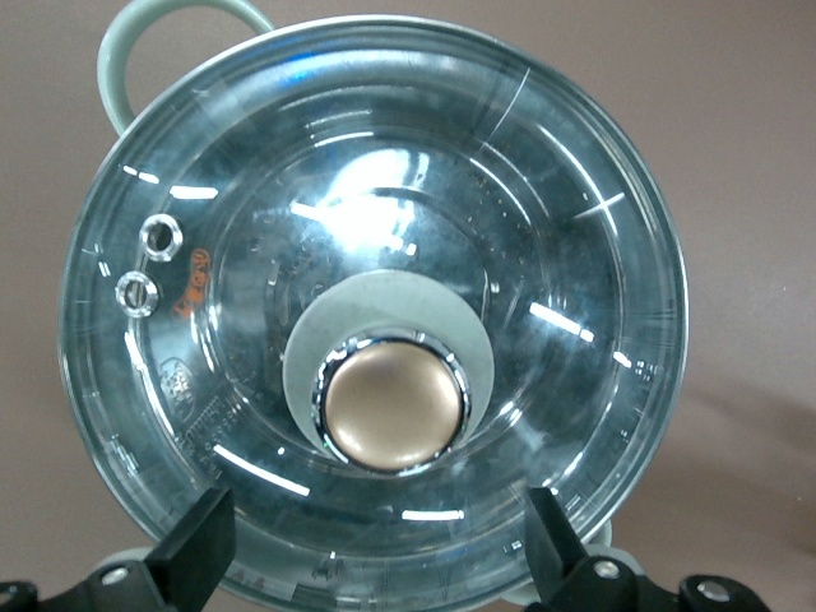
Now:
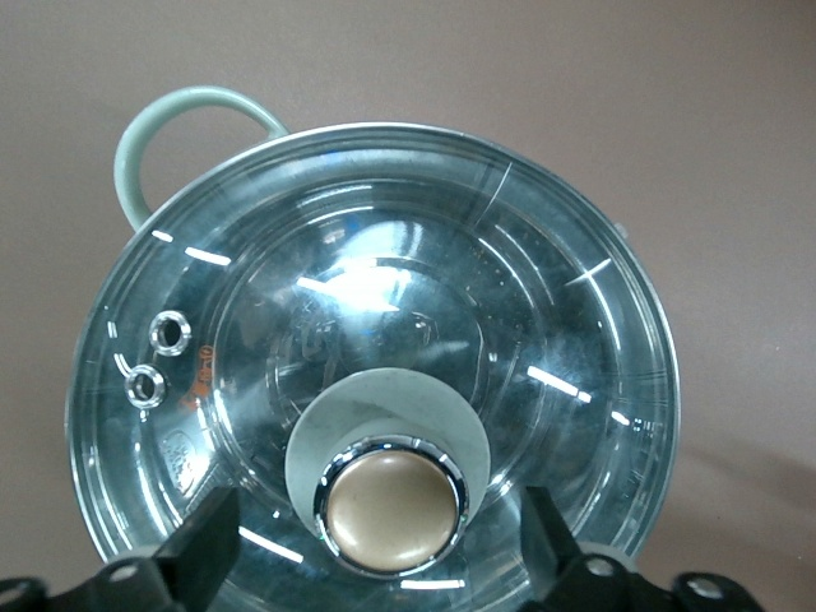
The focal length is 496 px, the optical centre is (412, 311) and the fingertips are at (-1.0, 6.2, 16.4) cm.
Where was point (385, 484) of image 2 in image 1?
[386, 379]
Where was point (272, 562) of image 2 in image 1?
[278, 497]
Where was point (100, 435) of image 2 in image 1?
[93, 351]
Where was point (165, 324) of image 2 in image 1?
[156, 228]
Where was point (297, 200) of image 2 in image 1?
[291, 115]
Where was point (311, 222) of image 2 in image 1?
[306, 147]
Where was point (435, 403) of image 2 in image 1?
[437, 306]
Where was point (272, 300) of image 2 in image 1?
[267, 227]
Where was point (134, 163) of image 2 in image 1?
[119, 62]
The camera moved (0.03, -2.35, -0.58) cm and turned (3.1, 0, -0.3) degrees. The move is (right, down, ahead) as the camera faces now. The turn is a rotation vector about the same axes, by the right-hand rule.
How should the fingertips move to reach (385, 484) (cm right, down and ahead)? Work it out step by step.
Match in image 1: (386, 379)
Lens distortion: small
Without the rotation = (386, 379) rotated by (-3.1, 0, 0.3) degrees = (385, 406)
Parallax in y = 406 - 484 = -78 px
Pixels from centre = 406 - 311 = 95 px
Depth = (focal length * move down - pixels from centre * move ahead) / parallax = (496 * (-2.35) - 95 * (-0.58)) / (-78) = (-1165.6 - (-55.1)) / (-78) = -1110.5 / (-78) = 14.2 cm
Right of the camera = (x - centre x) * depth / focal length = (385 - 412) * 14.2 / 496 = -0.8 cm
Down from the camera = (y - centre y) * depth / focal length = (484 - 311) * 14.2 / 496 = 5.0 cm
Offset = (right, down, depth) - fingertips = (-0.8, 5.0, 14.2) - (-1.0, 6.2, 16.4) = (0.2, -1.2, -2.2) cm
Between the fingers? maybe
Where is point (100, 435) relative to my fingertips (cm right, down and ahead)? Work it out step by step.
Match in image 1: (93, 351)
Lens distortion: small
Without the rotation = (93, 351) rotated by (-3.1, 0, 0.3) degrees = (91, 376)
Parallax in y = 376 - 435 = -59 px
Pixels from centre = 376 - 311 = 65 px
Depth = (focal length * move down - pixels from centre * move ahead) / parallax = (496 * (-2.35) - 65 * (-0.58)) / (-59) = (-1165.6 - (-37.7)) / (-59) = -1127.9 / (-59) = 19.1 cm
Right of the camera ≈ -12.1 cm
Down from the camera ≈ 4.9 cm
Offset = (right, down, depth) - fingertips = (-12.1, 4.9, 19.1) - (-1.0, 6.2, 16.4) = (-11.1, -1.3, 2.7) cm
Between the fingers? no
